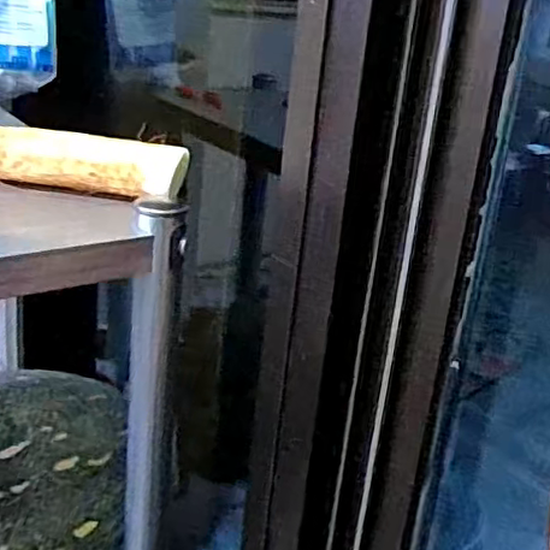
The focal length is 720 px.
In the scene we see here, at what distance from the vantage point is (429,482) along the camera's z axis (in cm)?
48.6

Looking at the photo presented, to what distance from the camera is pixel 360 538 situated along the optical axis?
1.682 feet

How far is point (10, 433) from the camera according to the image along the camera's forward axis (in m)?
0.545

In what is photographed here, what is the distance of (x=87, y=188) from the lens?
1.552 ft

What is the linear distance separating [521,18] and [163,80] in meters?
0.498

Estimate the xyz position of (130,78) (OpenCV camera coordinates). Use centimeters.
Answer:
(-15.7, -21.5, 76.4)

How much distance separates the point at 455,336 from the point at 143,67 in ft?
1.600

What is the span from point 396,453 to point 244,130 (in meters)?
0.420

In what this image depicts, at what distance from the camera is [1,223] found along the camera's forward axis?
48.2cm

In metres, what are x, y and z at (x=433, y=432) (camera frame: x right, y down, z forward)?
(0.100, 0.097, 0.466)

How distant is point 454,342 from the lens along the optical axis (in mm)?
439

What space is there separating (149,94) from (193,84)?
0.202 ft

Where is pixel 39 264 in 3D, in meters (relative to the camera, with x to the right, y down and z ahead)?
(-0.131, -0.008, 0.402)

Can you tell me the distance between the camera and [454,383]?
0.456 metres

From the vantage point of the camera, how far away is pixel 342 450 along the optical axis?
509 mm

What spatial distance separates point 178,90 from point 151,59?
5.7 cm

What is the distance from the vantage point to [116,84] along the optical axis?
0.764m
